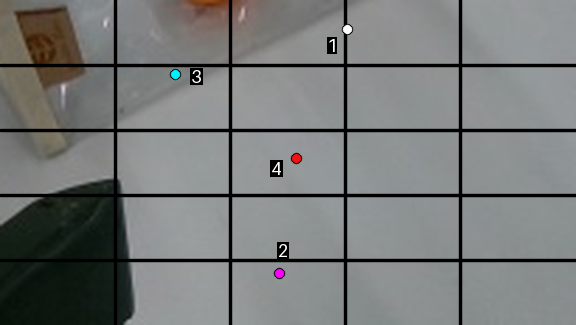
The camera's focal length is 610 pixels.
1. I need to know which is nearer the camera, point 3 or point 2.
point 2
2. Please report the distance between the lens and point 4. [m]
0.247 m
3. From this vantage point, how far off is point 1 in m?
0.279 m
